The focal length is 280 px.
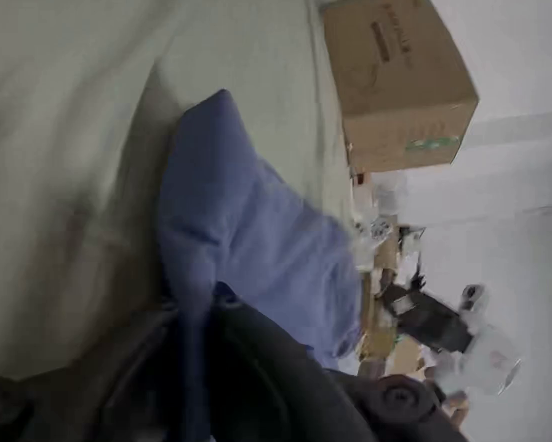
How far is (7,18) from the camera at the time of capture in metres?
0.035

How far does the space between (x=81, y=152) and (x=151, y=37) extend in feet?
0.199

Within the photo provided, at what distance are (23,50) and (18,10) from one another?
0.013 m

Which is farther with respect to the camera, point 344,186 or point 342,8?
point 342,8

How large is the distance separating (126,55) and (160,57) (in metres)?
0.022

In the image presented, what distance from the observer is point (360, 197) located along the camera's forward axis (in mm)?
985

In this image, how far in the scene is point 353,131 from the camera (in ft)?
3.157

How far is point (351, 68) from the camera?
907 millimetres

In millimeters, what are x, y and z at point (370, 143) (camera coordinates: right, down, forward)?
(371, -276, 1048)

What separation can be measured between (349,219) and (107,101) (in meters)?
0.774

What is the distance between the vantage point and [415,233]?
111.84 inches

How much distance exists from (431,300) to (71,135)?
1.190ft

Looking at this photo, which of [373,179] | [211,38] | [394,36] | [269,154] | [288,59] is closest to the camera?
[211,38]

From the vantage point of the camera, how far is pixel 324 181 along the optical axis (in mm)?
420

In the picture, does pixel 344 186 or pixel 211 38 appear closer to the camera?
pixel 211 38

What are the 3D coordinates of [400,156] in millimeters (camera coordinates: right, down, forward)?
(539, -245, 1140)

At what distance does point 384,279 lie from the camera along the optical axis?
1.788 metres

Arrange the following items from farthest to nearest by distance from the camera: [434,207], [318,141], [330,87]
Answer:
1. [434,207]
2. [330,87]
3. [318,141]

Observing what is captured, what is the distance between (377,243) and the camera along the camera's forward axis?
3.169ft

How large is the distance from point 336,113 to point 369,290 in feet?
2.870

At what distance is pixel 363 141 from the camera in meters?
1.038

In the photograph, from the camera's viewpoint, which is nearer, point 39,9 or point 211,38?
point 39,9

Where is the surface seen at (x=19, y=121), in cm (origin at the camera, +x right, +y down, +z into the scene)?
(-6.2, -2.3, 4.6)
